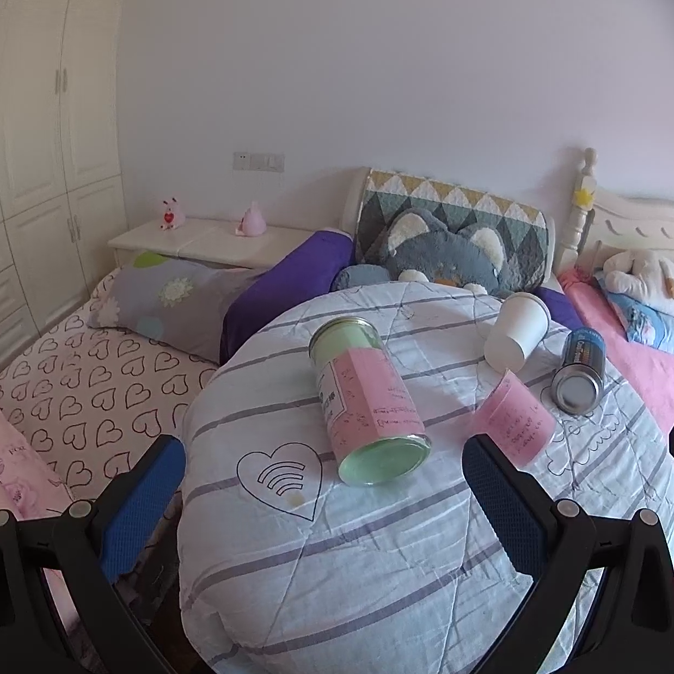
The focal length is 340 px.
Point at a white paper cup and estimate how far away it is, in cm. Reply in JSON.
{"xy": [517, 331], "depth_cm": 32.7}
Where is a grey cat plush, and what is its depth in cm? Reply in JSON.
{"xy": [443, 255], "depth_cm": 90.5}
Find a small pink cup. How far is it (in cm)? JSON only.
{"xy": [517, 418], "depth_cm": 22.5}
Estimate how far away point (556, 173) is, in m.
0.896
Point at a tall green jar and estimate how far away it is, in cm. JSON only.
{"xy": [368, 400], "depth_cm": 22.1}
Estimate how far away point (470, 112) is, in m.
0.906
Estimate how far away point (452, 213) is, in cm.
97.9
